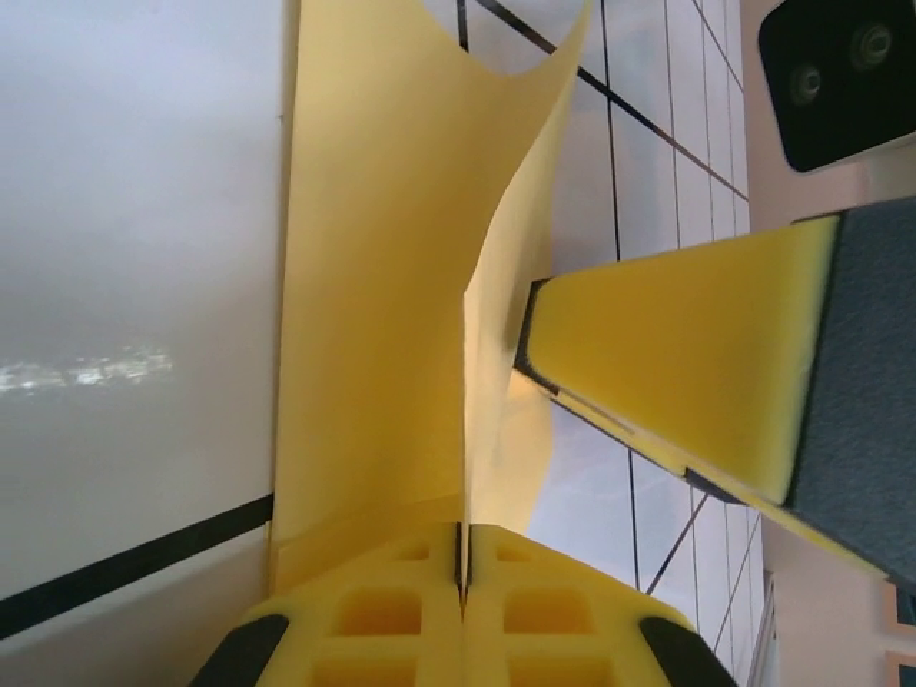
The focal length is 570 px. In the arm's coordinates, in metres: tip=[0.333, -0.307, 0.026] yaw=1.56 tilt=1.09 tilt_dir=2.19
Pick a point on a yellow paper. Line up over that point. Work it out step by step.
Yellow paper: pixel (415, 139)
Going straight down, the gripper lands at: (390, 540)
Gap right in the image ≈ 0.005 m
Gap up in the image ≈ 0.077 m
Image right, in the arm's axes = (cos(yaw), sin(yaw)) = (cos(1.56), sin(1.56)) = (0.011, 1.000)
Image up, in the arm's axes = (-sin(yaw), cos(yaw)) = (-1.000, 0.011)
Move = gap right × image right + gap up × image up = 0.005 × (0.011, 1.000) + 0.077 × (-1.000, 0.011) = (-0.077, 0.006) m
New position = tip + move = (0.333, -0.307) + (-0.077, 0.006) = (0.256, -0.301) m
Distance to move = √((-0.077)² + 0.006²) = 0.077 m
Lined up before moving (within 0.02 m)? 0.077 ≥ 0.02, so no
